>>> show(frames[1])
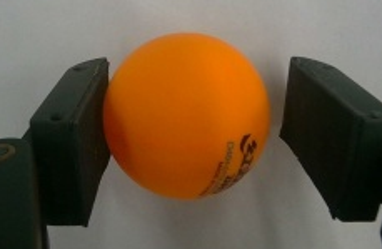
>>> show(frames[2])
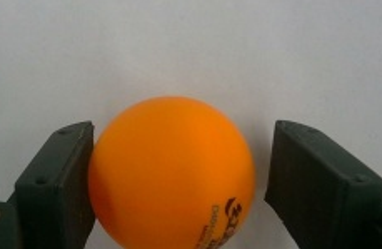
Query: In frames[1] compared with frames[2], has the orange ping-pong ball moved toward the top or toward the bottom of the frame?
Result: Toward the top
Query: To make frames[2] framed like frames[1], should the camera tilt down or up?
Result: Down
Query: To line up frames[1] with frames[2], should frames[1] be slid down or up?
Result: Down
